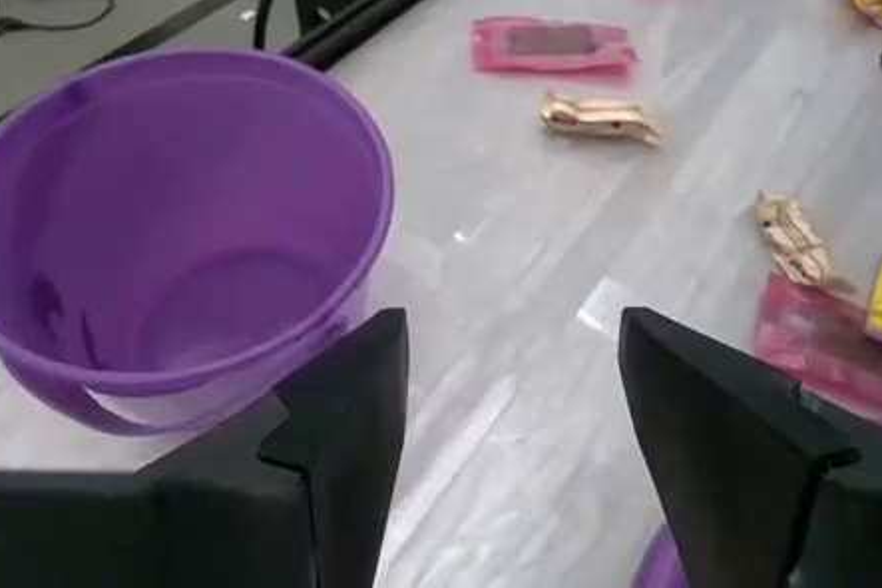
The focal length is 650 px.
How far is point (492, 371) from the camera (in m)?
0.31
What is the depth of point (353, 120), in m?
0.25
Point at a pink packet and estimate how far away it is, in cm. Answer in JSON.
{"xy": [813, 341], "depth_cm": 33.0}
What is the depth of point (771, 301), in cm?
34.3
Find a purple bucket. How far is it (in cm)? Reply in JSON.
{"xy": [176, 198], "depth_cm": 29.6}
